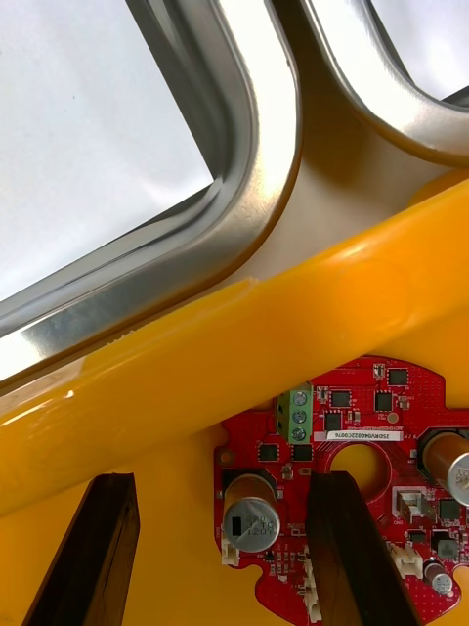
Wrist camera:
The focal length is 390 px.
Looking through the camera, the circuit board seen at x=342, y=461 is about 12.4 cm away.
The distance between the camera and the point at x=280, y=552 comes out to 12.2 cm.
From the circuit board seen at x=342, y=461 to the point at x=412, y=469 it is 2.2 cm.
